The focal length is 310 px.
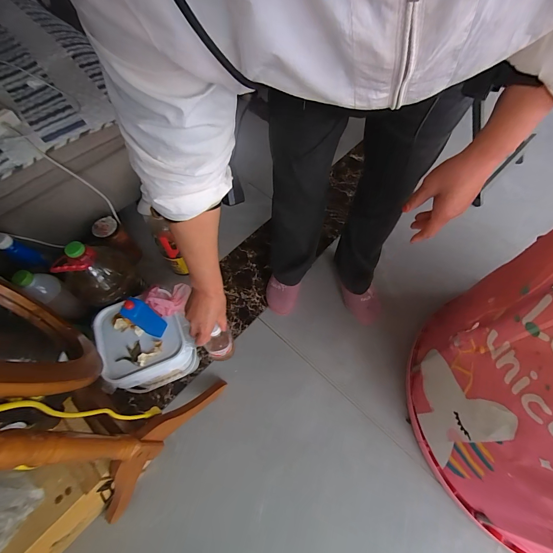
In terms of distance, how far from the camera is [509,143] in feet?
1.125

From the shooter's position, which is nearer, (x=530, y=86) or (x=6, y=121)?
(x=530, y=86)

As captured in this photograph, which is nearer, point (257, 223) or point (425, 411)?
point (425, 411)

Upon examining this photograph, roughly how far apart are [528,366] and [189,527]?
31.34 inches

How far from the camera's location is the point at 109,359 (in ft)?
2.357

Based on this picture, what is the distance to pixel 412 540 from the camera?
0.702m

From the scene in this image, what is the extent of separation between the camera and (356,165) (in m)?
1.211

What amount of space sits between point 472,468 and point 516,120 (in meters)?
0.618

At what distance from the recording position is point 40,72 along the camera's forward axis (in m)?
0.820

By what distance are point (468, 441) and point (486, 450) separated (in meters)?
0.040

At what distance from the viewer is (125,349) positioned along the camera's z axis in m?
0.728

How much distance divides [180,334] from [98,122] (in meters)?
0.597

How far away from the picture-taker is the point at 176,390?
34.00 inches

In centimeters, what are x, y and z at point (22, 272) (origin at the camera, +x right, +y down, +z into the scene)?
(-57.6, -0.8, 69.4)

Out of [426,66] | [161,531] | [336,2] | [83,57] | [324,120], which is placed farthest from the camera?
[83,57]

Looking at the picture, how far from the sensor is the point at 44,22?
96.1 cm

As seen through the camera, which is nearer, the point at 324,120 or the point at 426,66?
the point at 426,66

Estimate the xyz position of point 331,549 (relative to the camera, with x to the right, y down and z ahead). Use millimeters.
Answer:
(128, 639, 714)

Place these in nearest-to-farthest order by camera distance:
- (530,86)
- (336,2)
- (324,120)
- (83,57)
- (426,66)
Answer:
(336,2) < (426,66) < (530,86) < (324,120) < (83,57)

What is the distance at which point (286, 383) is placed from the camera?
0.897m

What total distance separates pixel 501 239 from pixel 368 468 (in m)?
0.875

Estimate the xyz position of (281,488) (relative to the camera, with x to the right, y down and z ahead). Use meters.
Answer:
(0.013, 0.535, 0.770)

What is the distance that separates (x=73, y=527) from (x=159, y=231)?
0.702m
